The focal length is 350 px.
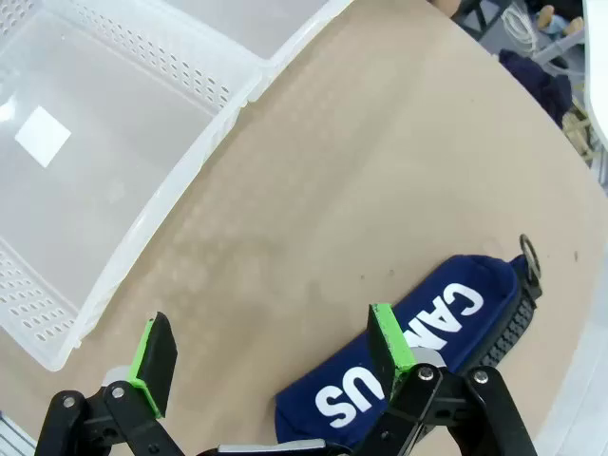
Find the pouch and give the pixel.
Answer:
(427, 342)

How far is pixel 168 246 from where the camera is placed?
0.867 feet

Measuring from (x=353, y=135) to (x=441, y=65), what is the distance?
12.4 cm

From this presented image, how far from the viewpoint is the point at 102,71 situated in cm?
24.7

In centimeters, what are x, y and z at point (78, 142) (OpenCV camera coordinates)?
(-18.4, -8.1, 24.2)

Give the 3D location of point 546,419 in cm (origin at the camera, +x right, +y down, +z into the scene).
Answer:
(23.9, 17.4, 23.7)

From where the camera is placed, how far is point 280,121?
0.278 m

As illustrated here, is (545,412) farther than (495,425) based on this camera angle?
Yes

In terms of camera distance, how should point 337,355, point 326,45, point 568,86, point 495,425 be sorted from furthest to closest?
point 568,86
point 326,45
point 337,355
point 495,425

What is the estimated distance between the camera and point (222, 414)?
24.3cm

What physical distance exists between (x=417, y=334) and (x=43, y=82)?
38.8 centimetres

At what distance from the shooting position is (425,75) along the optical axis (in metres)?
0.285

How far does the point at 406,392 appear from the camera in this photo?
0.283 ft

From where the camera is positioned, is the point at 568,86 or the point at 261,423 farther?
the point at 568,86

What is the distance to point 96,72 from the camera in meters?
0.247

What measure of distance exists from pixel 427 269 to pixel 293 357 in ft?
0.402

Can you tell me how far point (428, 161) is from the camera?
27.0cm
